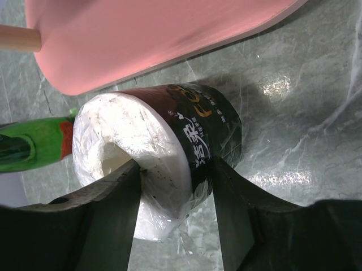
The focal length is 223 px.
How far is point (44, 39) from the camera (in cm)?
29.7
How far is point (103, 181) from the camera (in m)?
0.10
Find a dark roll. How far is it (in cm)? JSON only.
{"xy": [170, 130], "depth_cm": 11.4}
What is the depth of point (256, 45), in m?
0.18
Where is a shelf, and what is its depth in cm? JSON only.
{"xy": [142, 39], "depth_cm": 20.6}
